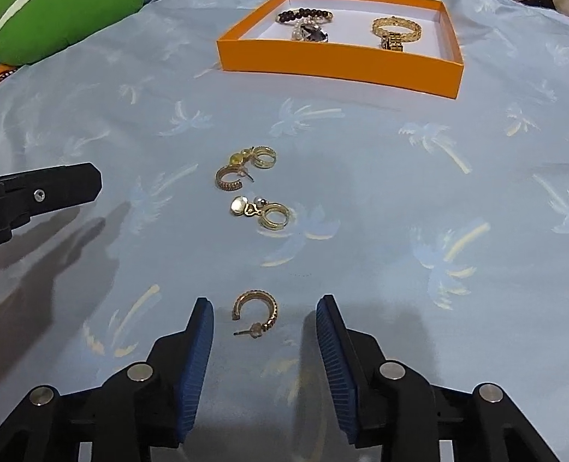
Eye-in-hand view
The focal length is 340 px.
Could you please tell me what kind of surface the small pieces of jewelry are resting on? They are resting on a pale blue-grey surface with a light, leafy pattern.
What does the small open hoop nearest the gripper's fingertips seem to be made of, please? It seems to be made of gold-colored metal.
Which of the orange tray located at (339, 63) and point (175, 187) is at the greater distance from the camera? the orange tray located at (339, 63)
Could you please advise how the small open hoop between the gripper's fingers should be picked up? Gently, with a light pinch.
